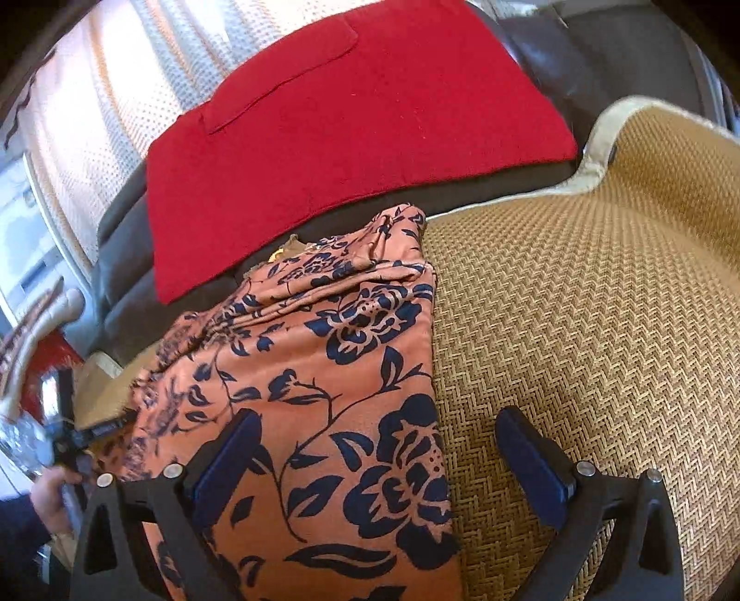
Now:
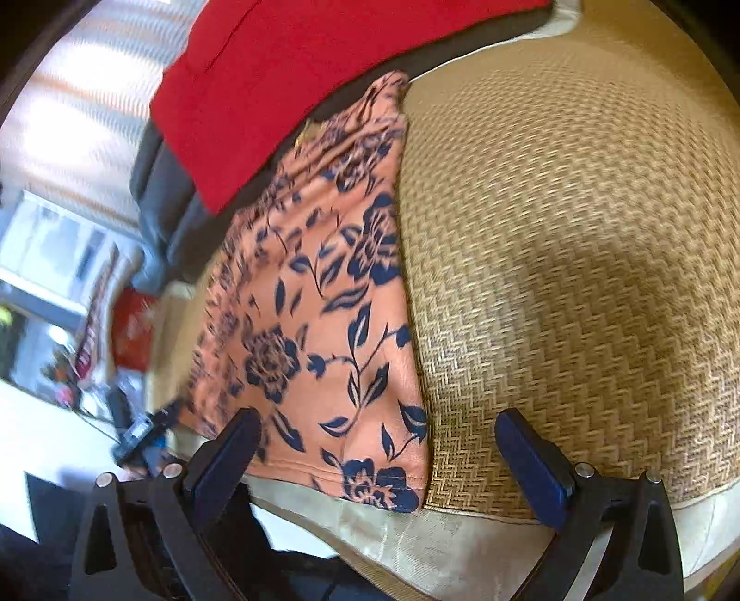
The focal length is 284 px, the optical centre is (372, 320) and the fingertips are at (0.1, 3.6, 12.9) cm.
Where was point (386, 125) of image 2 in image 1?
[409, 274]
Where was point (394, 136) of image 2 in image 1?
[423, 294]
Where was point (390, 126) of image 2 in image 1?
[414, 278]
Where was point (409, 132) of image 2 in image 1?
[437, 293]
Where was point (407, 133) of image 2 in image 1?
[436, 293]
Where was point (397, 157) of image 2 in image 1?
[430, 329]
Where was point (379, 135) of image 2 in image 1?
[401, 287]
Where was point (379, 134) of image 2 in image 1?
[400, 286]
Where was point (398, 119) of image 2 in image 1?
[425, 270]
